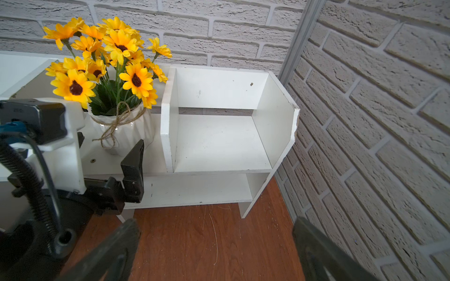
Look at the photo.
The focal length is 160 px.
In gripper-forward terms, how far away is the twine-tied pot at pixel [136, 131] from the tips? Answer in inches. Number only.
=> 6.4
From the fingertips, how far forward (along the gripper axis) is the shelves at pixel [275, 126]? Answer in inches. Number only.
=> 8.2
Would a move to the left bring the gripper in line with the twine-tied pot at pixel [136, 131]?
=> yep
